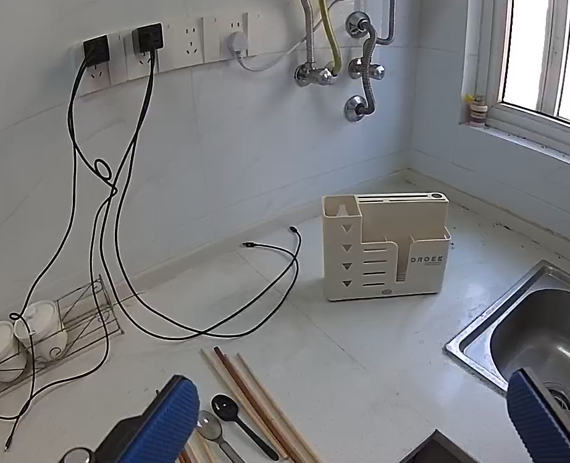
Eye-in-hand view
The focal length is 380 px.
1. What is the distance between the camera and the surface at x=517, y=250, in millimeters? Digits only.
735
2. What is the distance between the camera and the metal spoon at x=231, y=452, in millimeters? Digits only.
421
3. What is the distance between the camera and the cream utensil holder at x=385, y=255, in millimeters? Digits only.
600
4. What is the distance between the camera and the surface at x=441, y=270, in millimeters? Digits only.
612
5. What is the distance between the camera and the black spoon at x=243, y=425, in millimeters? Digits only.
454
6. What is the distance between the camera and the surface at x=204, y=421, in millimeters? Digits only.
458
